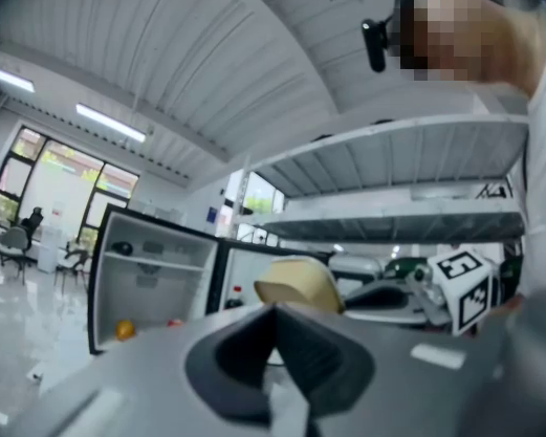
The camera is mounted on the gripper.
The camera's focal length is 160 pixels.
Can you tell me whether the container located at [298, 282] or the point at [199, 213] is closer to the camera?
The container located at [298, 282]
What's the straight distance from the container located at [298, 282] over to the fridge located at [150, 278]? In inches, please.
27.3 inches
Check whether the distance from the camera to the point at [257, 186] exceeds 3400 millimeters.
Yes
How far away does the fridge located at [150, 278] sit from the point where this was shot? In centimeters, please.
54.4 centimeters
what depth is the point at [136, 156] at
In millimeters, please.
2921 millimeters
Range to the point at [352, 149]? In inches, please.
32.4 inches
